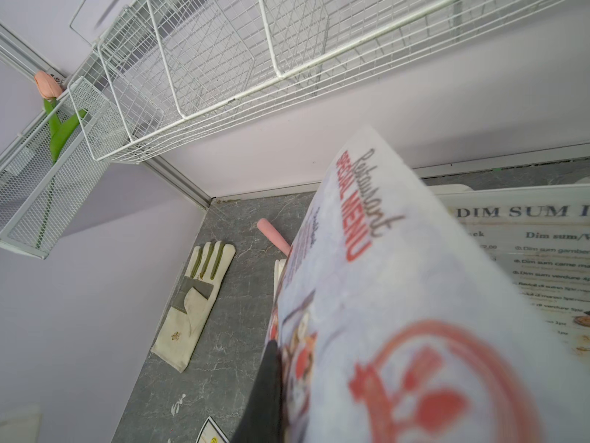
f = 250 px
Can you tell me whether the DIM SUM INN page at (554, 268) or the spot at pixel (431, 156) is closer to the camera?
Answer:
The DIM SUM INN page at (554, 268)
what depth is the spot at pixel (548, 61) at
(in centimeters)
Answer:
28.2 cm
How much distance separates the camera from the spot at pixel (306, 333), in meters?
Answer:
0.077 m
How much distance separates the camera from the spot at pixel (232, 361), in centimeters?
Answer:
43.5 cm
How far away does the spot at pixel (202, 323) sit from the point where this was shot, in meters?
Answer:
0.500 m
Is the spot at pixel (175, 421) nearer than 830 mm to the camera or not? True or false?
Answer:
True
